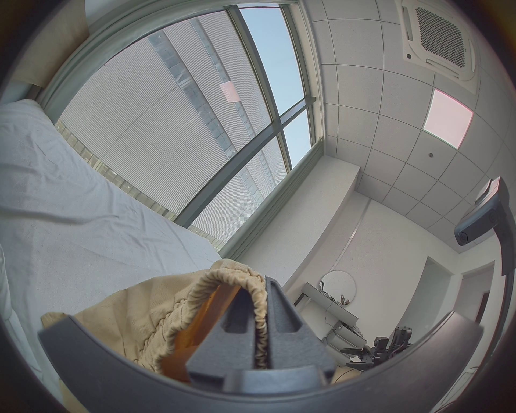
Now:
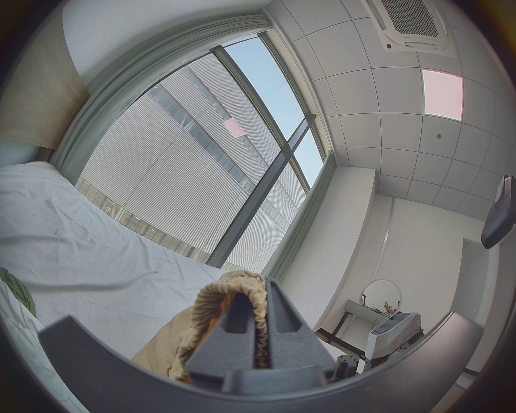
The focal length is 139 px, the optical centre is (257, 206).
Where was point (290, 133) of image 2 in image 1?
[285, 109]
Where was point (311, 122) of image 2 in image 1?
[310, 104]
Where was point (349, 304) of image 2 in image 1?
[307, 286]
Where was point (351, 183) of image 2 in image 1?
[333, 174]
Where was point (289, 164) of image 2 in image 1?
[276, 138]
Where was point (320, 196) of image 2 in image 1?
[300, 178]
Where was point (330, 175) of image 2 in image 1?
[315, 162]
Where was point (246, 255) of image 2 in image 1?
[215, 221]
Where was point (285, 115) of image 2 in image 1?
[285, 89]
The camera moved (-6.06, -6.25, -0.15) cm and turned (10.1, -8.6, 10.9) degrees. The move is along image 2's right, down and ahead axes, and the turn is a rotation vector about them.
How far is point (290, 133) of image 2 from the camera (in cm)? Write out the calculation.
Same point in image 1: (285, 109)
Lens distortion: too large to triangulate
Estimated depth ≈ 183.9 cm
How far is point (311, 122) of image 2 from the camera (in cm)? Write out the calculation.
Same point in image 1: (310, 104)
Lens distortion: too large to triangulate
Estimated depth ≈ 193.4 cm
